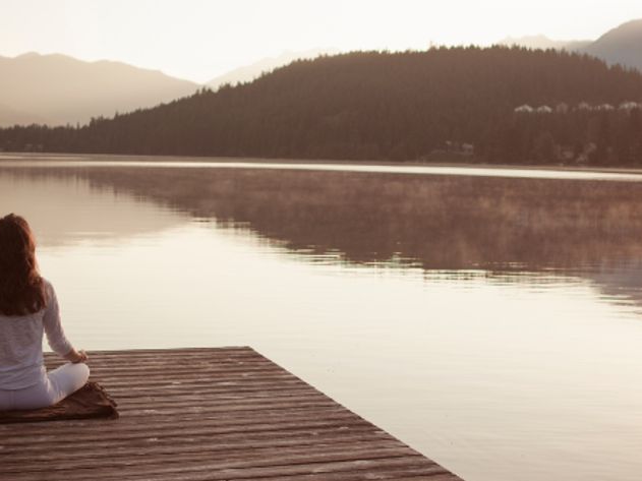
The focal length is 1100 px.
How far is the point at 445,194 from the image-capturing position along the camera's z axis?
7497cm

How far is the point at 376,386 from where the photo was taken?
15.5 m

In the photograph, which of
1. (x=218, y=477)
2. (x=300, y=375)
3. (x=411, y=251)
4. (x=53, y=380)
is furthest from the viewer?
(x=411, y=251)

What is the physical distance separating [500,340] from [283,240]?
19044 mm

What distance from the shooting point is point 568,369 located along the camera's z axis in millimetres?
17113

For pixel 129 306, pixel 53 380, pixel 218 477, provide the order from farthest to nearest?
pixel 129 306 > pixel 53 380 > pixel 218 477

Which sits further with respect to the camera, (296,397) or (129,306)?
(129,306)

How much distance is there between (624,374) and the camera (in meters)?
16.8

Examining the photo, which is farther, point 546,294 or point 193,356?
point 546,294

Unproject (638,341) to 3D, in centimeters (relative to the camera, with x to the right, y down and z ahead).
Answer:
(580, 184, 1988)

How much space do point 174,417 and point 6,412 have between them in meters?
1.53

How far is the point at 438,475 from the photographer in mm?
8784

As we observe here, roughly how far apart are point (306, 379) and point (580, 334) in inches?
267

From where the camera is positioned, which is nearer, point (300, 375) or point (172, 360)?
point (172, 360)

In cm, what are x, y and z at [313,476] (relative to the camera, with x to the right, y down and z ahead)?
(-5, 183, 858)

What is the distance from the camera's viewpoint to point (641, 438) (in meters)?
13.1

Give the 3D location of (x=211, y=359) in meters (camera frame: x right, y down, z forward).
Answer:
(-1.37, 1.49, 13.82)

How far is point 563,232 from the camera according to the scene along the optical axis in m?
44.0

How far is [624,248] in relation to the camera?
37633mm

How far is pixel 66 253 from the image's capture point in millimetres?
32545

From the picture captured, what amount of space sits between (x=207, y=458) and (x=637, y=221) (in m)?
45.2

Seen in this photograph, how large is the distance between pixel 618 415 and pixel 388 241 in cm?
2401

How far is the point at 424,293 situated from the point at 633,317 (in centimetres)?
499
